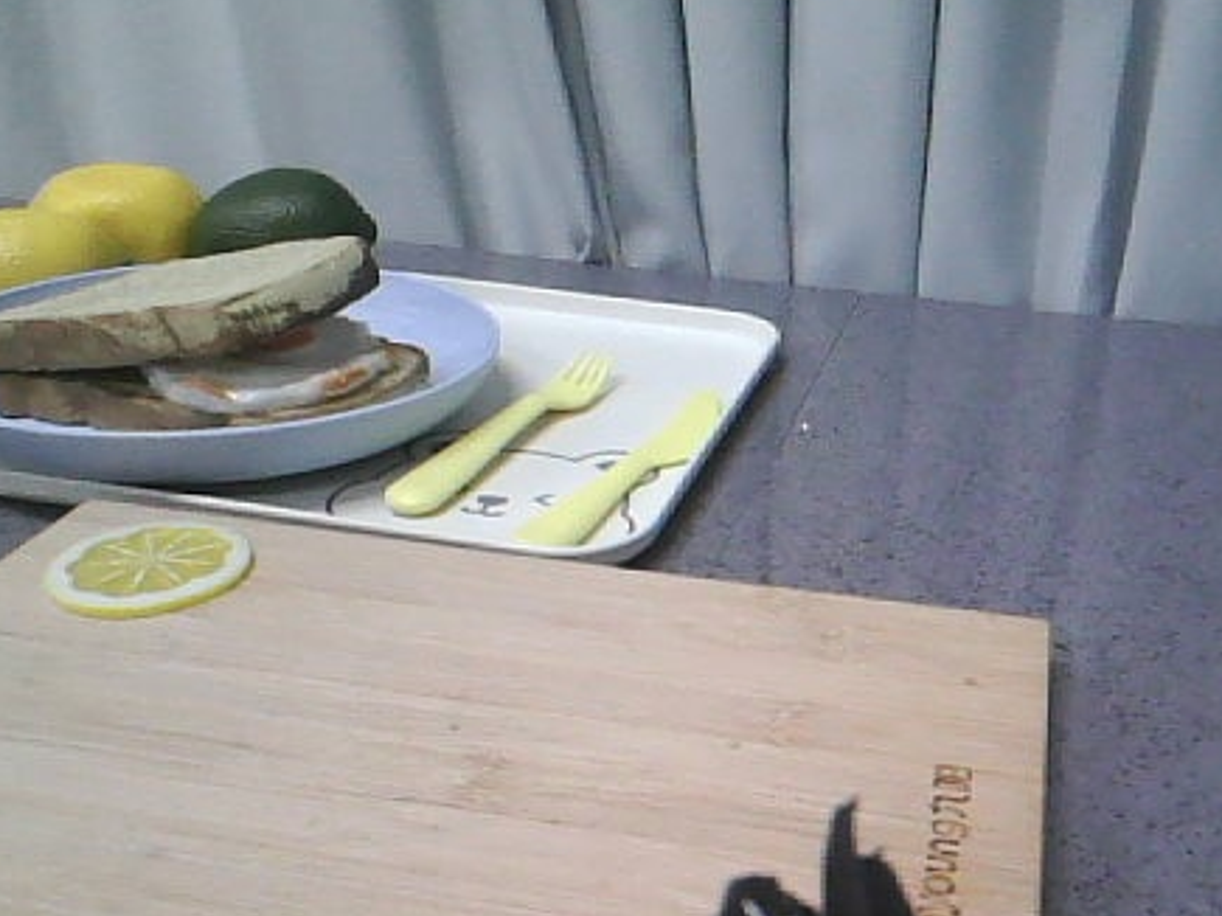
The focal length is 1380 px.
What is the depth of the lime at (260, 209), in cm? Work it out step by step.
Physical size ≈ 7.5 cm
Edges: (197, 215), (357, 201)
Apparent size = √((357 − 197)² + (215 − 201)²) = 161 px
Depth = focal length × physical size / apparent size = 1380 × 7.5 / 161 = 64.3 cm
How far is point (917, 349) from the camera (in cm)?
70.6
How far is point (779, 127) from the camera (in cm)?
76.1
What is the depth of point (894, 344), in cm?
71.3
